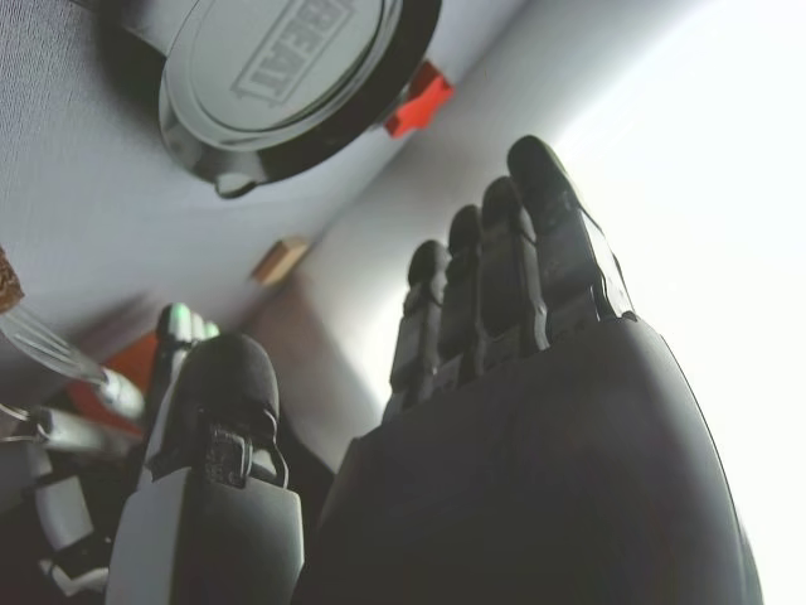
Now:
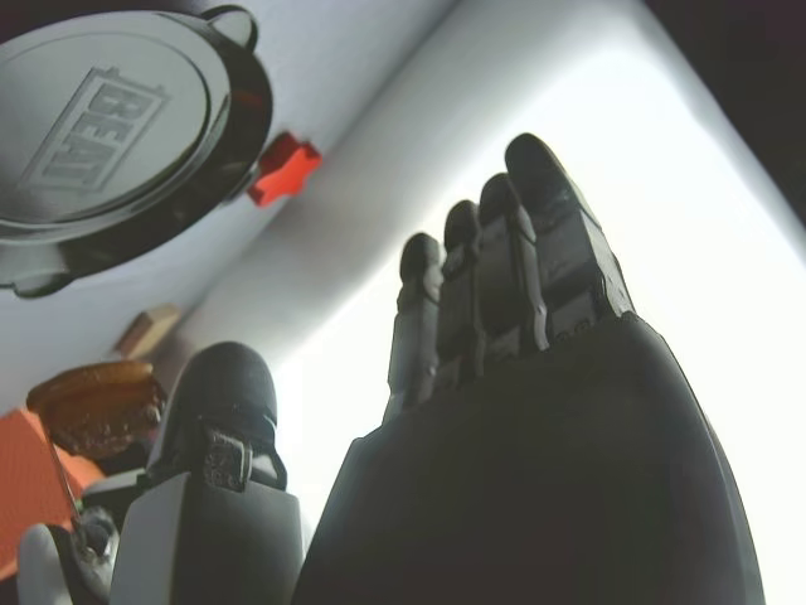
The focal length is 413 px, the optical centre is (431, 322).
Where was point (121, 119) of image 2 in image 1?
[315, 29]
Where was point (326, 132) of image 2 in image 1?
[458, 62]
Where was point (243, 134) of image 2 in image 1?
[403, 53]
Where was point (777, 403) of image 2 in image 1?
out of view
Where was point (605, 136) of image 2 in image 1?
[751, 61]
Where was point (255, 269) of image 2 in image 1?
[372, 206]
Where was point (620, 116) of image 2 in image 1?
[770, 38]
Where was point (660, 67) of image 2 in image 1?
out of view
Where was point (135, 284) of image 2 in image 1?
[282, 208]
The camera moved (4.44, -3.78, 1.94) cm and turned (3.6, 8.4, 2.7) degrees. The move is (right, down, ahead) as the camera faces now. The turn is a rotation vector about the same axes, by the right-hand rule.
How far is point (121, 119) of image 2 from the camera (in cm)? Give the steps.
Match in image 1: (315, 29)
Lens distortion: small
Corrected for the turn = (315, 29) rotated by (-3.6, -8.4, -2.7) degrees = (239, 59)
Parallax in x = 239 - 121 = 118 px
Pixels from centre = 239 - 431 = -192 px
Depth = (focal length * move right - pixels from centre * move ahead) / parallax = (413 * 4.44 - (-192) * 1.94) / 118 = (1833.72 - (-372.48)) / 118 = 2206.2 / 118 = 18.7 cm
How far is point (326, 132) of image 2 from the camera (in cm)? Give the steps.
Match in image 1: (458, 62)
Lens distortion: small
Corrected for the turn = (458, 62) rotated by (-3.6, -8.4, -2.7) degrees = (386, 97)
Parallax in x = 386 - 326 = 60 px
Pixels from centre = 386 - 431 = -45 px
Depth = (focal length * move right - pixels from centre * move ahead) / parallax = (413 * 4.44 - (-45) * 1.94) / 60 = (1833.72 - (-87.3)) / 60 = 1921.02 / 60 = 32.0 cm
